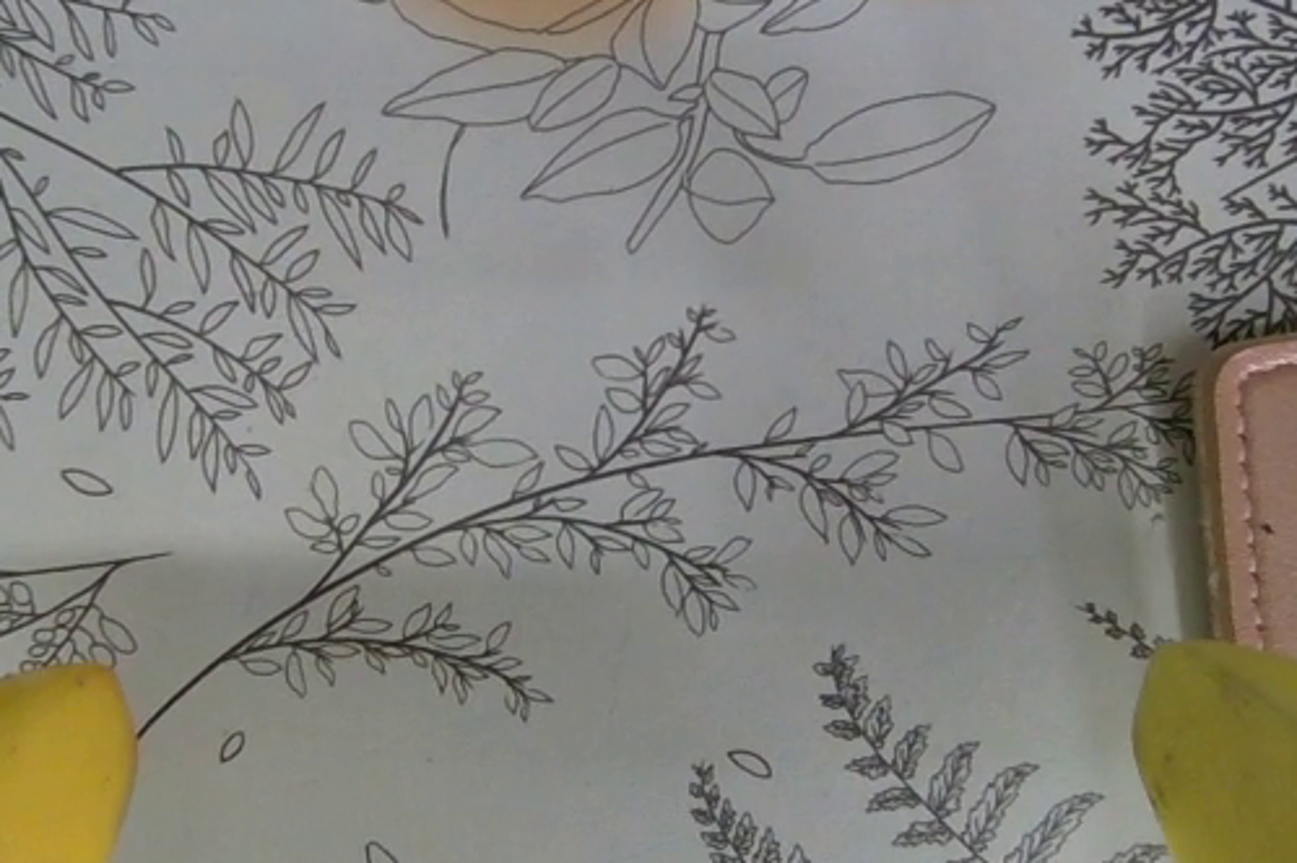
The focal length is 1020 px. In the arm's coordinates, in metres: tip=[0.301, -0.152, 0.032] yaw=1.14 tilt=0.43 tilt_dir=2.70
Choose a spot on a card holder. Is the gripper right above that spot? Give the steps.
Card holder: at (1287, 404)
Where the gripper would land: (629, 642)
Gap right in the image ~ 0.070 m
Gap up in the image ~ 0.025 m
Image right, in the arm's axes = (cos(yaw), sin(yaw)) = (cos(1.14), sin(1.14)) = (0.418, 0.909)
Image up, in the arm's axes = (-sin(yaw), cos(yaw)) = (-0.909, 0.418)
Move = gap right * image right + gap up * image up = 0.070 * (0.418, 0.909) + 0.025 * (-0.909, 0.418) = (0.007, 0.074) m
New position = tip + move = (0.301, -0.152) + (0.007, 0.074) = (0.308, -0.078) m
Distance to move = sqrt(0.007**2 + 0.074**2) = 0.074 m
Lined up (within 0.02 m)? 0.074 >= 0.02, so no
